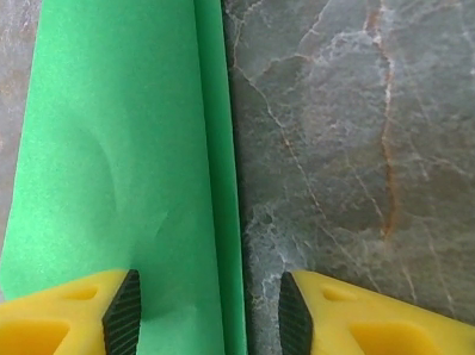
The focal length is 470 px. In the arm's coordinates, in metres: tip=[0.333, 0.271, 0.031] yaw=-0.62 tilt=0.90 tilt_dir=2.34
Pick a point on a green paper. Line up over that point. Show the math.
Green paper: at (128, 136)
Going straight down, the gripper lands at: (264, 261)
Offset right in the image ~ -0.020 m
Offset up in the image ~ 0.028 m
Image right, in the arm's axes = (cos(yaw), sin(yaw)) = (cos(-0.62), sin(-0.62)) = (0.814, -0.581)
Image up, in the arm's axes = (-sin(yaw), cos(yaw)) = (0.581, 0.814)
Move = offset right * image right + offset up * image up = -0.020 * (0.814, -0.581) + 0.028 * (0.581, 0.814) = (0.000, 0.034) m
Goal = tip + move = (0.333, 0.271) + (0.000, 0.034) = (0.333, 0.305) m
Length of the move = sqrt(0.000**2 + 0.034**2) = 0.034 m
Lined up before moving (within 0.02 m)? 0.034 >= 0.02, so no
